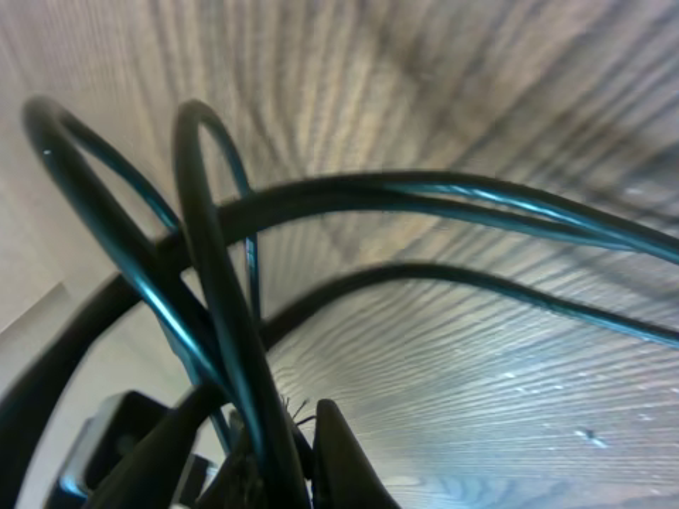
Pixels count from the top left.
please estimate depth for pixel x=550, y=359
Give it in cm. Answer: about 18.0 cm
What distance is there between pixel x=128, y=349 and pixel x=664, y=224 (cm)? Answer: about 85.4 cm
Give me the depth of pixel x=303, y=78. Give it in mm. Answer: about 140 mm
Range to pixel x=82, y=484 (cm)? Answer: about 17.2 cm
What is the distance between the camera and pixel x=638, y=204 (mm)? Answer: about 115 mm
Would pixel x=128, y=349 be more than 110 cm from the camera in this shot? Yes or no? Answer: no
